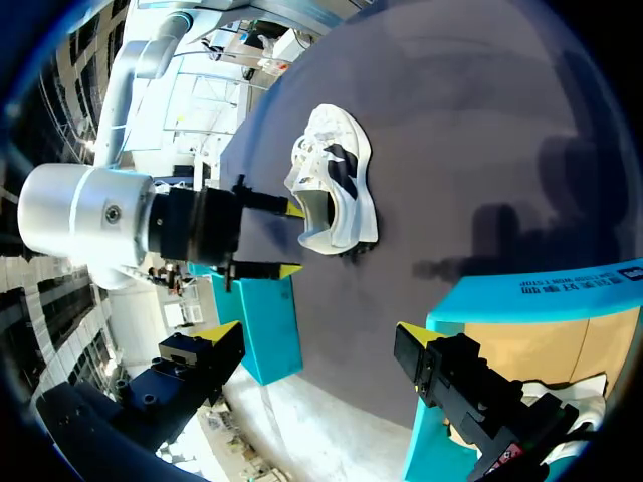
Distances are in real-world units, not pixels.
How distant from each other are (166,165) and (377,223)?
5.190 metres

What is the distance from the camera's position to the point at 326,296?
45.4cm

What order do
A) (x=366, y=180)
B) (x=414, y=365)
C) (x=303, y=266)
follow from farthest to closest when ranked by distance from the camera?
(x=303, y=266) → (x=366, y=180) → (x=414, y=365)

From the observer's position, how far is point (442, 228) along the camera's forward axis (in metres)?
0.259

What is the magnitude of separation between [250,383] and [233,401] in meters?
3.976

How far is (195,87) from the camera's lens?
224.3 cm

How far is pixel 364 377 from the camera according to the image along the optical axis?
0.381m

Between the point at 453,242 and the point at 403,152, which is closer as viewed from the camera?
the point at 453,242

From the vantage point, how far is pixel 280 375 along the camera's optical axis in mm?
503

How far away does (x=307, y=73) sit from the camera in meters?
0.437

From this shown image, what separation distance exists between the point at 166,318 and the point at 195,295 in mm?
1317

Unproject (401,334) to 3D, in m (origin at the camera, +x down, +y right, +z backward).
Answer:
(0.041, 0.038, -0.087)

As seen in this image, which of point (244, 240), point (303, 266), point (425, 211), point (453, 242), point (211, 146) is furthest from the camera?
point (211, 146)

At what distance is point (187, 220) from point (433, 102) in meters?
0.357

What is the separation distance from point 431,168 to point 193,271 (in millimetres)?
1641

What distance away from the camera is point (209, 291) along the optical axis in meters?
4.588

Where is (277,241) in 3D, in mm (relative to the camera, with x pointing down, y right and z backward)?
(-12, -118, -591)

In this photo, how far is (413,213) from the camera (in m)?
0.292

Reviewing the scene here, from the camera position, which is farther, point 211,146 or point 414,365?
point 211,146

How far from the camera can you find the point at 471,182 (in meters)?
0.218

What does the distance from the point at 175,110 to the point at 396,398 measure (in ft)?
14.527

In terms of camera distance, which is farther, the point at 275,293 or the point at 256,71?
the point at 256,71

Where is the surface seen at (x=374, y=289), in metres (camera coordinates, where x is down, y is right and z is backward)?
(0.076, 0.094, -0.356)
